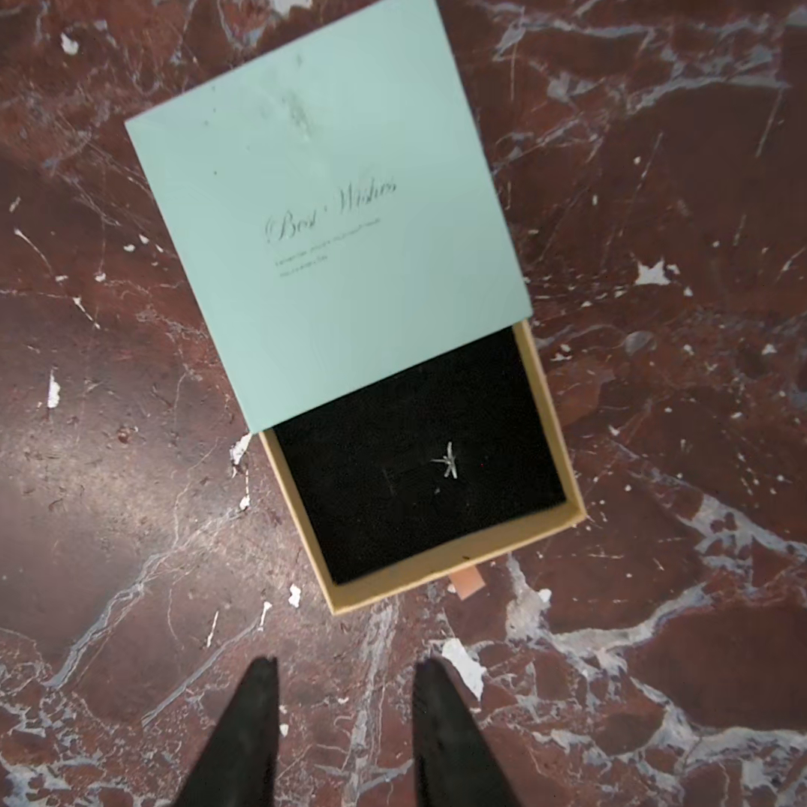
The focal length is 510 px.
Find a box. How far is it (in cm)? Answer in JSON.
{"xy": [314, 165], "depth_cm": 14.5}
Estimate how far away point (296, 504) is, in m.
0.166
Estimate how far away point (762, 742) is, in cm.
21.0
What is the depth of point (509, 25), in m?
0.173
